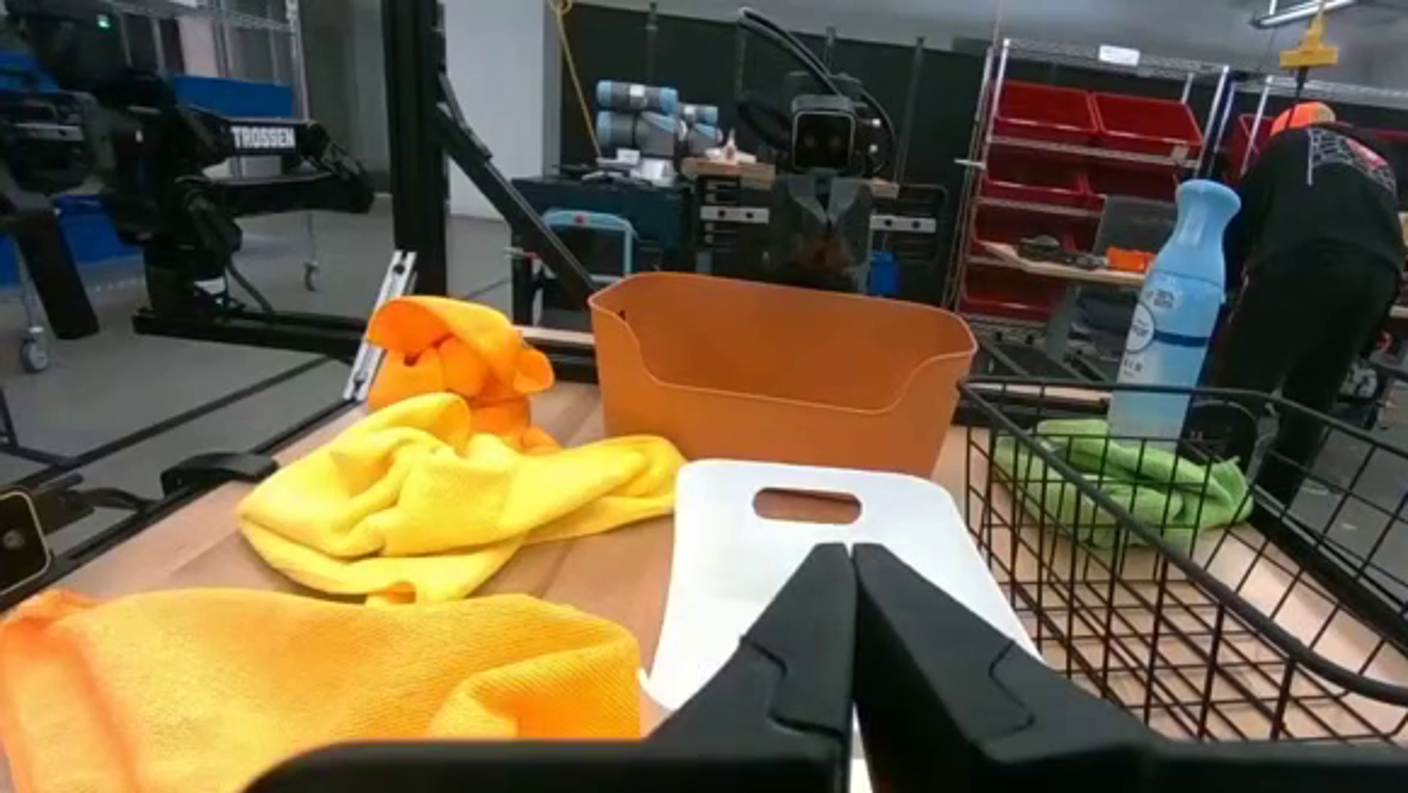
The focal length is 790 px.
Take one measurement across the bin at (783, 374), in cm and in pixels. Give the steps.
Real size ≈ 24.3 cm
Edges: (596, 355), (955, 395)
Apparent size = √((955 - 596)² + (395 - 355)²) = 361 px
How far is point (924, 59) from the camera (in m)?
3.851
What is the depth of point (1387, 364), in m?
3.299
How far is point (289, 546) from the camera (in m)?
0.403
